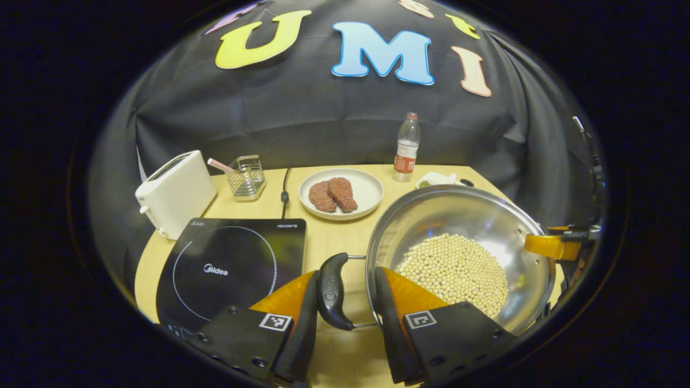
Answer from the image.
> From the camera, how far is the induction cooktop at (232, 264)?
approximately 0.205 m
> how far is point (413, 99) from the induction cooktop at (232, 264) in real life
approximately 0.709 m
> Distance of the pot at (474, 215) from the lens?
approximately 0.225 m
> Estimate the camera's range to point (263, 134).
approximately 0.509 m
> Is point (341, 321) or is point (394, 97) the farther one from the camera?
point (394, 97)
